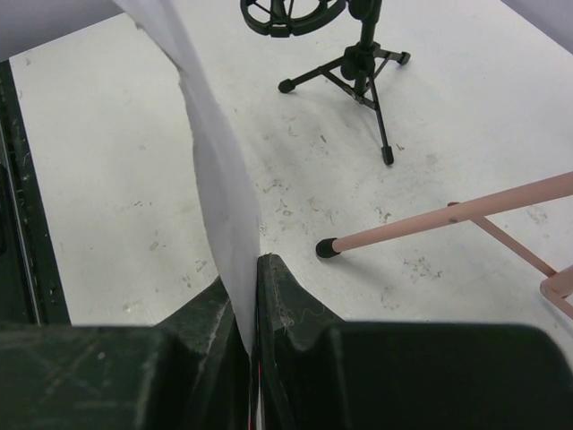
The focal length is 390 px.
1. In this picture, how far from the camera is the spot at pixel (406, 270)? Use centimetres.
40.7 cm
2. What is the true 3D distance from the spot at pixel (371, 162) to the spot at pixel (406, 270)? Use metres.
0.136 m
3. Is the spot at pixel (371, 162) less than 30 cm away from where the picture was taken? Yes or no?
no
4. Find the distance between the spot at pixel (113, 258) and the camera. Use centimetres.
42.4 cm
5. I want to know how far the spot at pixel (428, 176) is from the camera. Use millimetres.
457 mm
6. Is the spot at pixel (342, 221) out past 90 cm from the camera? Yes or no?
no
